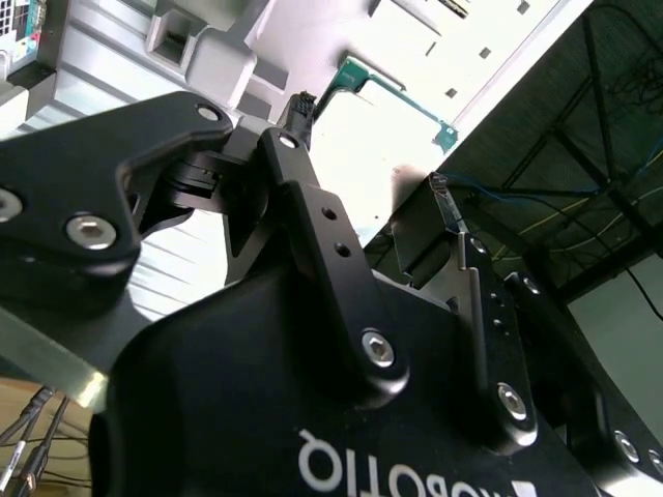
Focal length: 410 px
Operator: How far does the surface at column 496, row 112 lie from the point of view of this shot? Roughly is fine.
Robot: 120 cm
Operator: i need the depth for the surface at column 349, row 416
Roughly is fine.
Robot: 7 cm
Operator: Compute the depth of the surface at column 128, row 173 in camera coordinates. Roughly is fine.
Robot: 8 cm
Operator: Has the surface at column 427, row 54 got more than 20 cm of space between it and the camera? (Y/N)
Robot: Y
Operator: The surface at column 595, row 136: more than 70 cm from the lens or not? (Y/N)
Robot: Y
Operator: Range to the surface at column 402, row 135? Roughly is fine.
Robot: 15 cm
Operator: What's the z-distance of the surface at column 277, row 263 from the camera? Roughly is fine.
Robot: 9 cm
